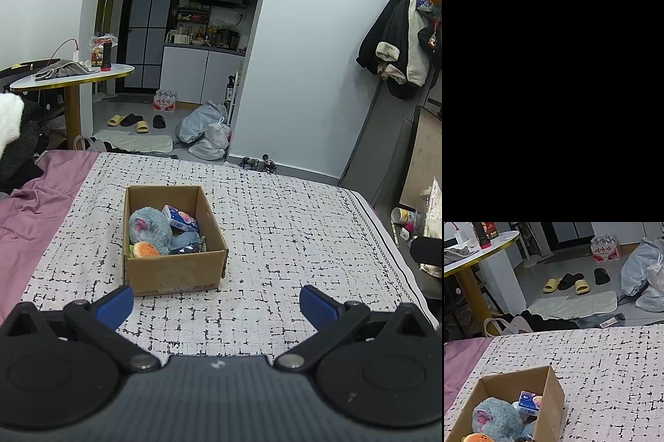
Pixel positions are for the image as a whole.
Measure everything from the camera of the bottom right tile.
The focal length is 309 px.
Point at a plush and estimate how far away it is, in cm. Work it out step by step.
Position in the image: (495, 420)
Edge pixels: (474, 409), (521, 433)
Size in the image = sqrt((521 - 474)^2 + (433 - 409)^2) = 53 px
True size: about 9.6 cm
Depth = focal length * true size / size in the image = 309 * 9.6 / 53 = 56.0 cm
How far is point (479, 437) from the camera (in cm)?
50.6
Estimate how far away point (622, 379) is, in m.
0.609
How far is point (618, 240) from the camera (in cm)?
256.0
